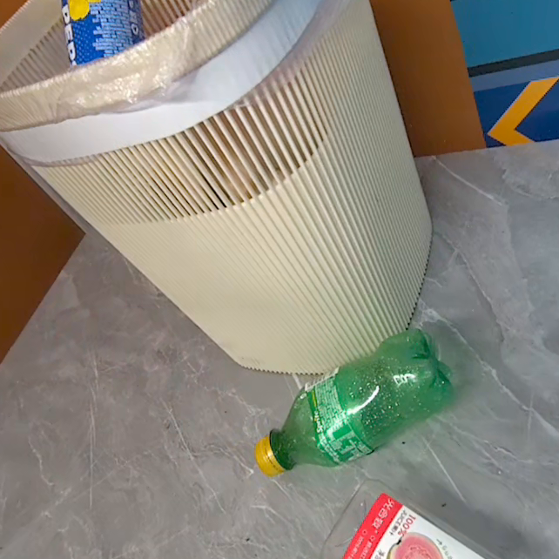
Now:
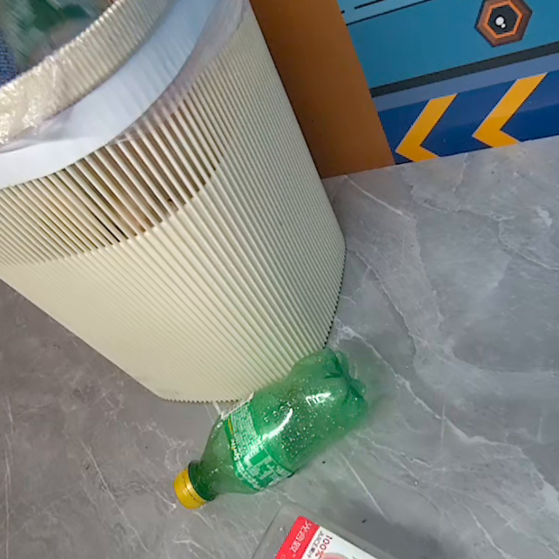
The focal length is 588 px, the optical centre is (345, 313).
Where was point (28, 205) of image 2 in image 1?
[145, 166]
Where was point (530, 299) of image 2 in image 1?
out of view
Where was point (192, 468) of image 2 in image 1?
[273, 437]
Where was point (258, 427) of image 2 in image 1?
[342, 401]
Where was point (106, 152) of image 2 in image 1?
[224, 117]
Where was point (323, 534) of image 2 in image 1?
[406, 513]
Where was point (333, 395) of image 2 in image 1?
[420, 377]
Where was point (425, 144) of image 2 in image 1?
[520, 128]
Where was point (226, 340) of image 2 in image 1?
[316, 313]
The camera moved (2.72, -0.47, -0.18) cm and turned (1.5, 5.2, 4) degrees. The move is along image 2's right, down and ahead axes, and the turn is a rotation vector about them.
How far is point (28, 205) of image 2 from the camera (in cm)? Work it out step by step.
Match in image 1: (145, 166)
Lens distortion: small, but non-square pixels can throw off triangulation
Depth ≈ 31.7 cm
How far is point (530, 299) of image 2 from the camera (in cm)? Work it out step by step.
Match in image 1: out of view, so can't triangulate
Depth ≈ 46.2 cm
